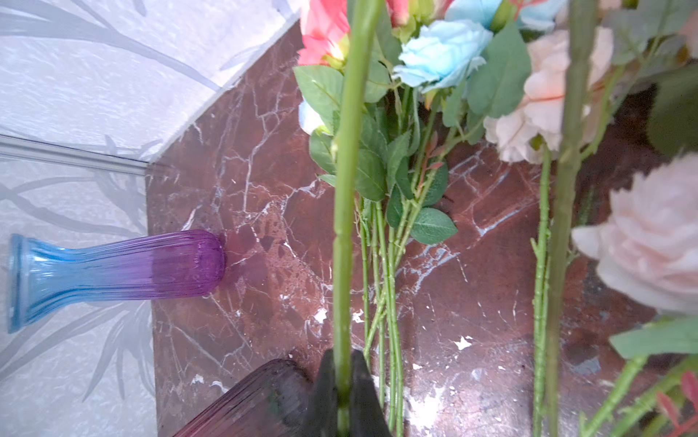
So how far away from us is pixel (x=206, y=255) in this picture? Report lengths in cm. Reply in plain English.
=> Roughly 39.9cm from the viewpoint.
depth from camera for pixel (x=610, y=377)
Report lengths in cm. Reply in plain English.
=> It's 16.1cm away.
Judge whether pixel (x=307, y=299) lies more than 10cm away from the camera.
=> yes
Do you think pixel (x=105, y=312) or pixel (x=135, y=184) is closer to the camera? Reply in plain English.
=> Pixel (x=105, y=312) sits closer.
What is the distance between the camera and pixel (x=99, y=208)? Report lengths in cm. Reply in plain English.
=> Its depth is about 62.0cm.
Estimate how far pixel (x=99, y=208) lies from pixel (x=135, y=184) in the physical scene. Report lengths in cm. Reply in plain English.
=> Just about 10.0cm.
